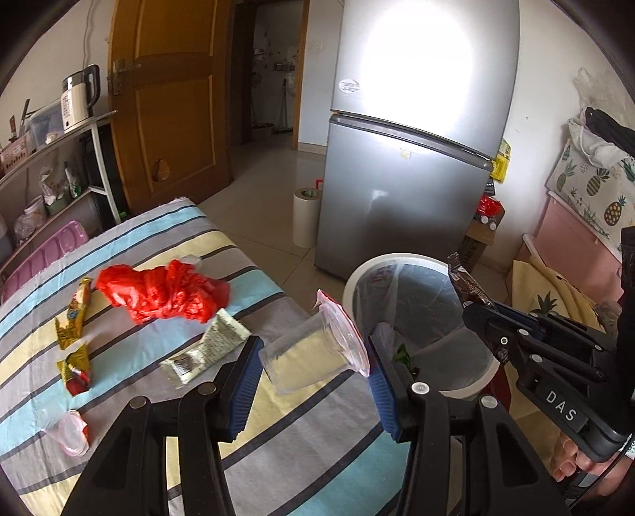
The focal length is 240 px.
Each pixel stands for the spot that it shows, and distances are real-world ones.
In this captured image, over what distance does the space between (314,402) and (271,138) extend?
326.6 centimetres

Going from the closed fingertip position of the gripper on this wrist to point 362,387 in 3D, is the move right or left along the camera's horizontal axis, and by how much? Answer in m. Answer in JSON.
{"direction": "right", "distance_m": 0.038}

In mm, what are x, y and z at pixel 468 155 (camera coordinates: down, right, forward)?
(-324, 406, 491)

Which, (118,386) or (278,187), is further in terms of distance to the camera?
(278,187)

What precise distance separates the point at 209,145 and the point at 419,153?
1.259 meters

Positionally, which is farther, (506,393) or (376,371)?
(506,393)

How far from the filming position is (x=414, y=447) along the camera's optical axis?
2.04 inches

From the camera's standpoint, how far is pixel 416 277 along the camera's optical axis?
1.277ft

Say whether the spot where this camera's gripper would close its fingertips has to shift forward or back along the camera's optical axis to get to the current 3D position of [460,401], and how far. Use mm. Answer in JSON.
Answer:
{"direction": "back", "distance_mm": 62}

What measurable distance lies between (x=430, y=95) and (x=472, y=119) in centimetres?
12.1

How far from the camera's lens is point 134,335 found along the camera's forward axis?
0.611 ft

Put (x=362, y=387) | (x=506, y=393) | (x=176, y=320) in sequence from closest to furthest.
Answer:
(x=362, y=387) → (x=176, y=320) → (x=506, y=393)

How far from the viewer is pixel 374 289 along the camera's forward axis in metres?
0.387

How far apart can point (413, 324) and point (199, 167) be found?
1.423m

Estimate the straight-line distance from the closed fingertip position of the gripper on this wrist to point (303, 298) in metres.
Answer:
0.776

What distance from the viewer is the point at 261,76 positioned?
232.7 centimetres

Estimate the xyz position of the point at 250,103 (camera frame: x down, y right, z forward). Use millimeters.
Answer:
(-2095, -775, 2306)

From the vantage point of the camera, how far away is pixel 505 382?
0.433m

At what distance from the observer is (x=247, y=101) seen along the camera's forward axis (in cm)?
225.0

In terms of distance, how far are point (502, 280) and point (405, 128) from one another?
1066 millimetres

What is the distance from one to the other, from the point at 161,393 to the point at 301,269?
34.51 inches

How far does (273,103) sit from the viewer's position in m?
2.799

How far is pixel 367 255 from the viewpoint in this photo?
0.828m

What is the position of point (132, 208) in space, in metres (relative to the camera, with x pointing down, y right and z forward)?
(-0.346, -0.903, 0.926)

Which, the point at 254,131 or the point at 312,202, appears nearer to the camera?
the point at 312,202

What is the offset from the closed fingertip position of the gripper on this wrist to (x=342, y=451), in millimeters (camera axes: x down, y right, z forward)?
(87, 20, 9)

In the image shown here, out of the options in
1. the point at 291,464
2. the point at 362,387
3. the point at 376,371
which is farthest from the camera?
the point at 362,387
